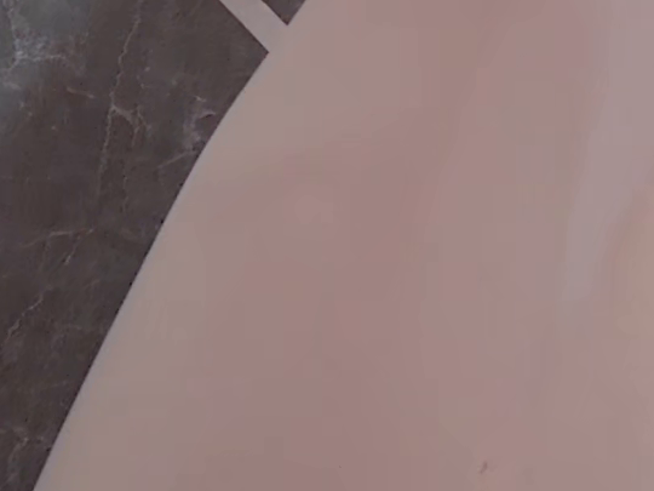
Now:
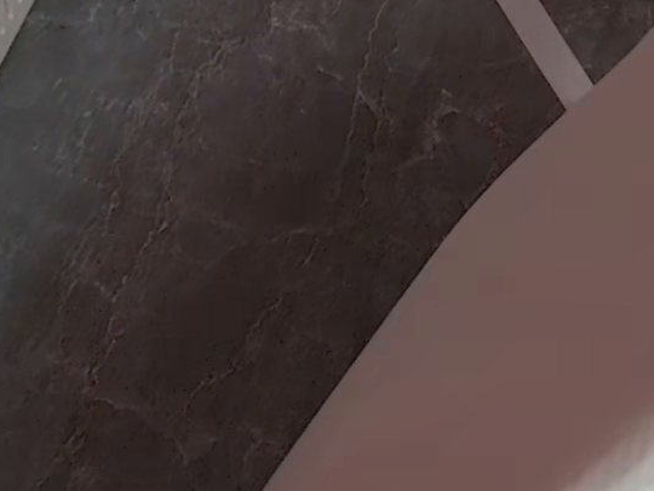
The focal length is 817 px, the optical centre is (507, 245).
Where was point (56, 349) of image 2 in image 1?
out of view
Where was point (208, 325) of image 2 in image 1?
out of view
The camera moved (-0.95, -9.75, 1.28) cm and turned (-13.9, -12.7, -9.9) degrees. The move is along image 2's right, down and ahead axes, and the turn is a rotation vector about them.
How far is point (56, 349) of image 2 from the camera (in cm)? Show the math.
Same point in image 1: out of view, so can't triangulate
Depth ~ 29.0 cm
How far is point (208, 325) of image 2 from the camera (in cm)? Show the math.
Same point in image 1: out of view, so can't triangulate
Depth ~ 29.6 cm
